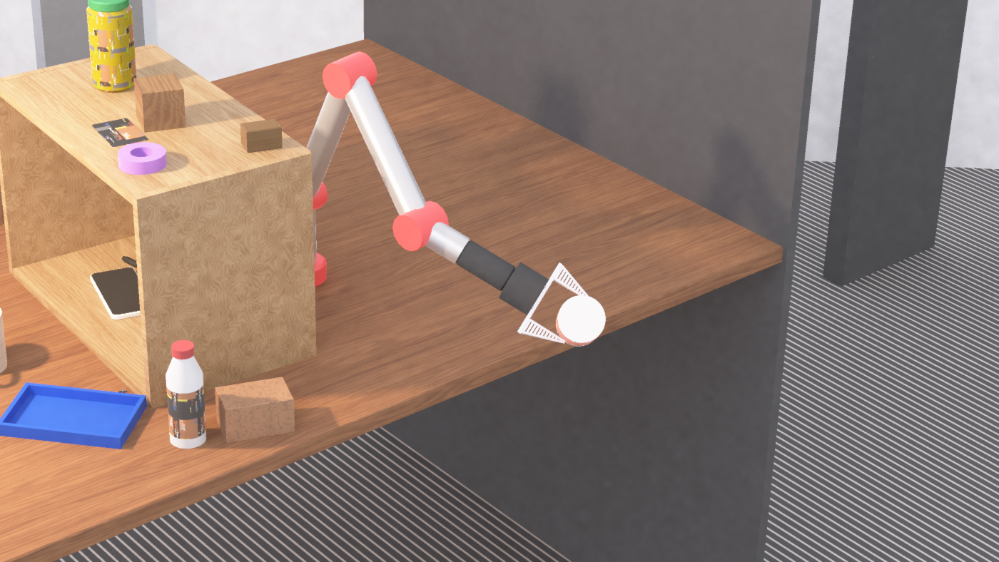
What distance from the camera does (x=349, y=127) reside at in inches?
148.78

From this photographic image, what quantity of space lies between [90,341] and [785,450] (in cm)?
194.9

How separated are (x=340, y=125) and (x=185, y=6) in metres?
2.80

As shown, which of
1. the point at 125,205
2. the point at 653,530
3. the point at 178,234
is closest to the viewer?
the point at 178,234

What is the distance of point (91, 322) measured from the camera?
10.155ft

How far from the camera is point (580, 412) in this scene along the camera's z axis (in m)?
3.97

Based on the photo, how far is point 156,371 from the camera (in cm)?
288.9

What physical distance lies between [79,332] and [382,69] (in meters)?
1.15

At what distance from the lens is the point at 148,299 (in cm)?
283.0

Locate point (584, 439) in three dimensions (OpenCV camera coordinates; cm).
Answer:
(16.6, 30.8, 398.8)

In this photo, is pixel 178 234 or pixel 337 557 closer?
pixel 178 234

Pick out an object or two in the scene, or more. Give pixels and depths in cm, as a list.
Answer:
- phone (118, 292): 316.4 cm
- box (255, 409): 282.6 cm

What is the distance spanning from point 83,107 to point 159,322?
37.8cm

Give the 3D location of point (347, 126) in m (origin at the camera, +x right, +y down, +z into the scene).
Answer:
(-0.281, -0.285, 3.782)

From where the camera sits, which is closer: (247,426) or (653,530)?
(247,426)

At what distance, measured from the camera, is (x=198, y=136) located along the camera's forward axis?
293.6 centimetres

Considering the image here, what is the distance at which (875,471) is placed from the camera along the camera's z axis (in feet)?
14.63

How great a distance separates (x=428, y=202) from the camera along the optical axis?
9.628 feet
